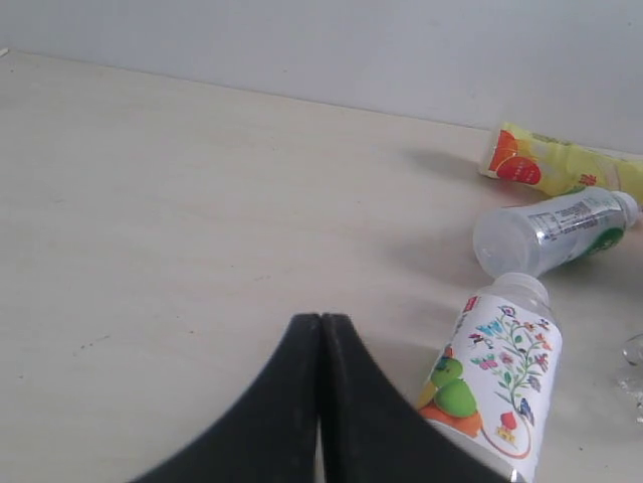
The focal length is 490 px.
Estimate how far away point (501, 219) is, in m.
0.40
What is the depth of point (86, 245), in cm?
37.7
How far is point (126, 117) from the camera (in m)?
0.54
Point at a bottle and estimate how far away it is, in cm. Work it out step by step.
Location: (487, 389)
Edges: (438, 359), (552, 385)
Apparent span = √((552 - 438)² + (385 - 359)²) = 117 px
Real span ≈ 6.1 cm
Depth = focal length × real span / apparent span = 490 × 6.1 / 117 = 25.5 cm
